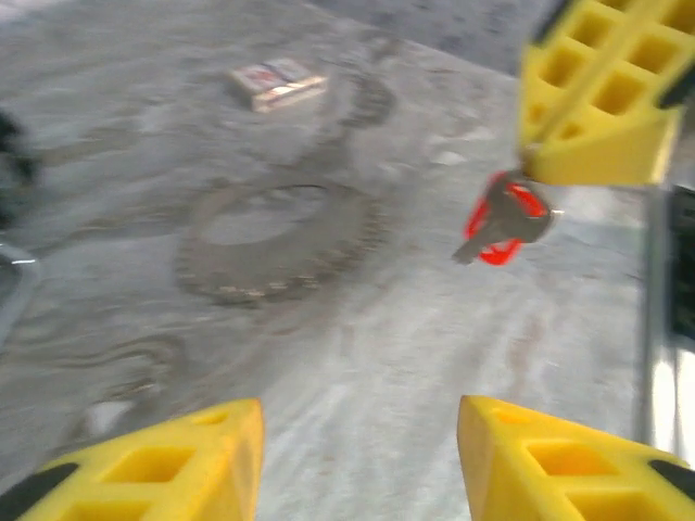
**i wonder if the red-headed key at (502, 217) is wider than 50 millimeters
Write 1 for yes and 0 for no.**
0

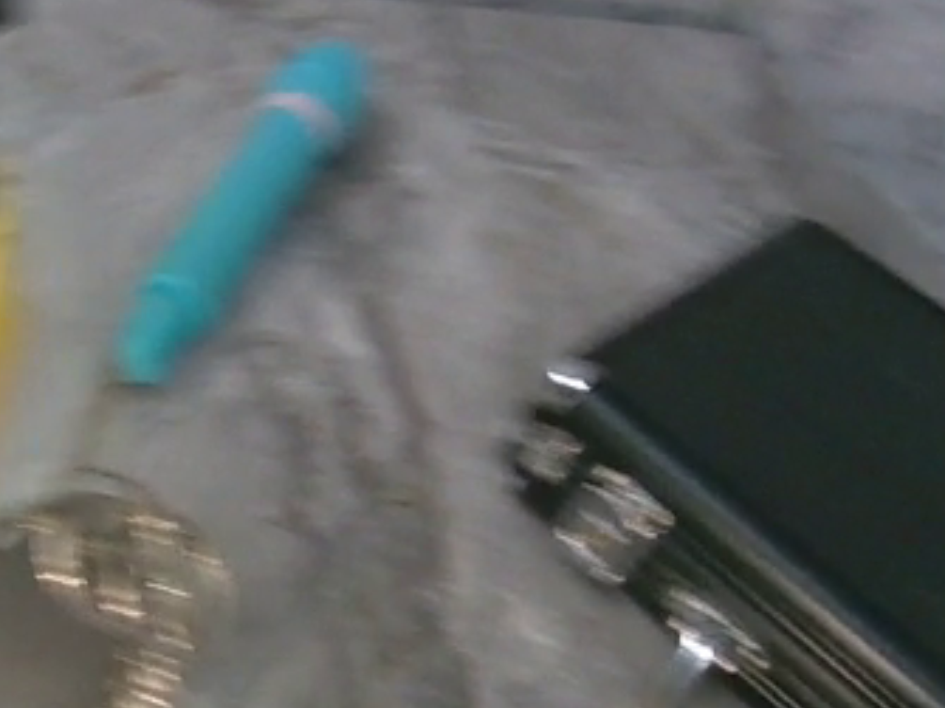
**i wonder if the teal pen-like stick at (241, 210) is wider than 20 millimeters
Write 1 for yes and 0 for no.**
1

